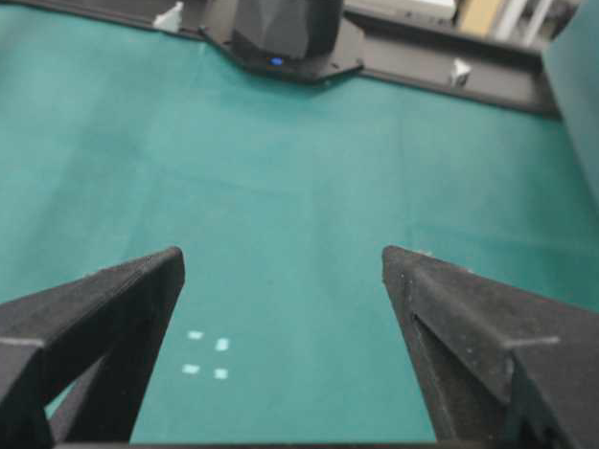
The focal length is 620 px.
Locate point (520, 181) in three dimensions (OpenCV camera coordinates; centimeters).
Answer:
(23.8, -4.6, 67.1)

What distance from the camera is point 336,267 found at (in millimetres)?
524

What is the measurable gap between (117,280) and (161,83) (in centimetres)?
56.3

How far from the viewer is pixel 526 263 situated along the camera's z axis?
58.2cm

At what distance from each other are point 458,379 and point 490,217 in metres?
0.520

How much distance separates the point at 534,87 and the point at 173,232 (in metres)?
0.549

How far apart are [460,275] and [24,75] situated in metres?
0.588

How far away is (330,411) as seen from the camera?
42.7 cm

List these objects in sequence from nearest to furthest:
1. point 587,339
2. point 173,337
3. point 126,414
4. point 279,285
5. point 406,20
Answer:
point 587,339, point 126,414, point 173,337, point 279,285, point 406,20

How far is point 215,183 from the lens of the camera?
56.1cm

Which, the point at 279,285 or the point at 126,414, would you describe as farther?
the point at 279,285

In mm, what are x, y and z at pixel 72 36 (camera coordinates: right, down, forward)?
(-245, -203, 672)

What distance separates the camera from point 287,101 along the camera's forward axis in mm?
679

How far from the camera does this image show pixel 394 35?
0.828 meters

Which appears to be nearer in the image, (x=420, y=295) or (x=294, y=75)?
(x=420, y=295)

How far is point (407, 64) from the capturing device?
78.1 cm

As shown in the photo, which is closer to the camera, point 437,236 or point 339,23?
point 437,236

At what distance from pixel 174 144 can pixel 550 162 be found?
42.1cm

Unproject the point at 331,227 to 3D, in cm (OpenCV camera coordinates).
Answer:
(2.8, 0.3, 55.7)

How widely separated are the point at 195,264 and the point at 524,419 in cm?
42.1

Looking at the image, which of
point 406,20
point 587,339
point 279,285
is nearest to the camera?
point 587,339

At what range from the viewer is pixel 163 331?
142 millimetres

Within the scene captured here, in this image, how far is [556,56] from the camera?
0.821 metres
